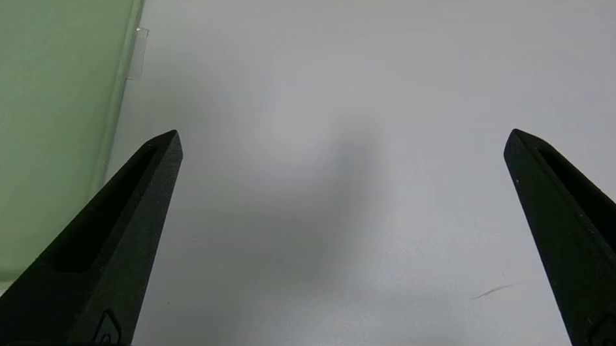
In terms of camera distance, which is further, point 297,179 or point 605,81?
point 605,81

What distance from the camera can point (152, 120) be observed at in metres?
0.22

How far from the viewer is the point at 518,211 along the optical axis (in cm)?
22.8

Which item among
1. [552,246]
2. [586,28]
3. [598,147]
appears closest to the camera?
[552,246]

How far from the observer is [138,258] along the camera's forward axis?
8.6cm

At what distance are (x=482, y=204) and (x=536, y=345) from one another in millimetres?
73

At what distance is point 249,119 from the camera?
0.22 m

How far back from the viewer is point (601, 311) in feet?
0.24

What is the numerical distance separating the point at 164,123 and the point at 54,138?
53mm

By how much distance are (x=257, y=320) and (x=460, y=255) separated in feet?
0.35

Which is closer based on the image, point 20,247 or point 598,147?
point 20,247

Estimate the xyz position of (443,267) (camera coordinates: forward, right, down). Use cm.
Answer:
(21.5, 6.8, 4.8)

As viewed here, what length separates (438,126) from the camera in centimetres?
23.5

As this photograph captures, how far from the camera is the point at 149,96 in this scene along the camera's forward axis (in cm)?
22.0

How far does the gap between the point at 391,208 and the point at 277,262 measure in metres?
0.07

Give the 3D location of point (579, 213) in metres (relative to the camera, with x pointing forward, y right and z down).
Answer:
(0.082, 0.053, 0.008)

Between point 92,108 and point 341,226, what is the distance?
5.52 inches

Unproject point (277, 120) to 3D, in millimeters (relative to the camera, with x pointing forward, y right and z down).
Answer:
(225, -16, -28)

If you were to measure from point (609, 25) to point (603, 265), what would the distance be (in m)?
0.27

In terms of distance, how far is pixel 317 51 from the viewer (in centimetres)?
23.8

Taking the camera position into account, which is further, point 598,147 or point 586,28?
point 586,28

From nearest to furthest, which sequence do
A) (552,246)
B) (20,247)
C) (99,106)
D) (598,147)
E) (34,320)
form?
(34,320) → (552,246) → (20,247) → (99,106) → (598,147)

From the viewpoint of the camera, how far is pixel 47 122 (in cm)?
20.9
